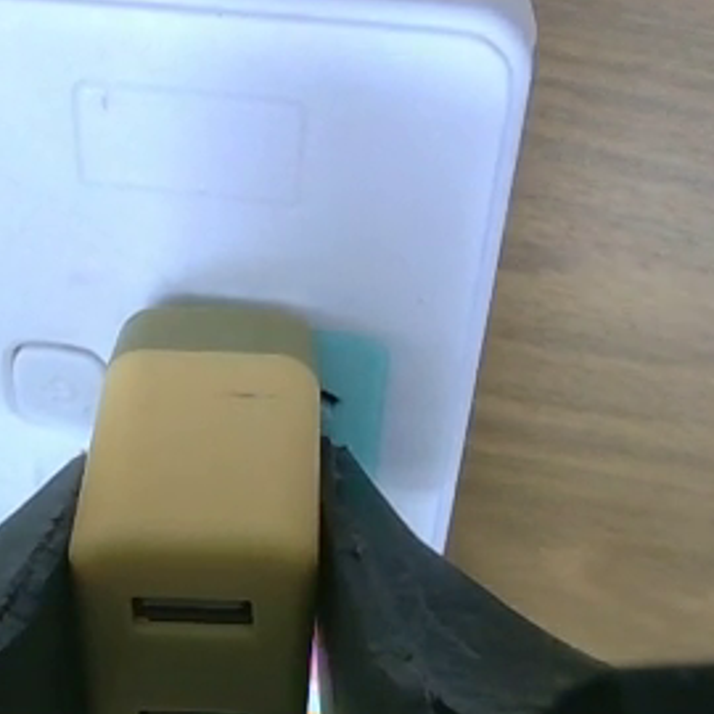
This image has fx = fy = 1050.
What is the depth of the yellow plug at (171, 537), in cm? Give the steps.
Real size ~ 2.6 cm
Endpoints: (73, 533), (316, 544)
Size in pixels = sqrt((316 - 73)**2 + (544 - 533)**2) = 243 px
Distance from the camera = focal length * real size / size in pixels = 1050 * 2.6 / 243 = 11.2 cm
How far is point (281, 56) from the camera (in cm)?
12.7
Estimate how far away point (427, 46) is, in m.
0.123
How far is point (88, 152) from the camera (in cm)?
13.8
